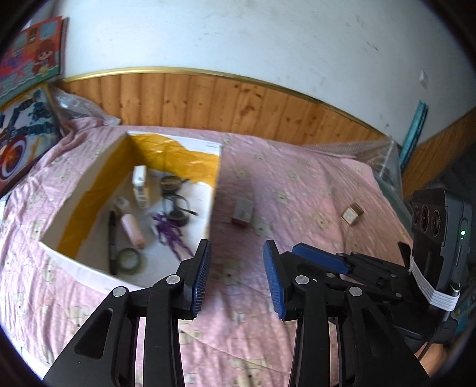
| the small brown square box at pixel (352, 214) camera depth | 445 millimeters |
| the black marker pen camera depth | 274 millimeters |
| the pink quilted bedspread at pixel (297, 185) camera depth | 538 millimeters |
| the dark round tin camera depth | 406 millimeters |
| the pale pink cylinder camera depth | 275 millimeters |
| the small white upright carton camera depth | 307 millimeters |
| the small grey-and-red rectangular box at pixel (243, 212) real width | 41 millimeters |
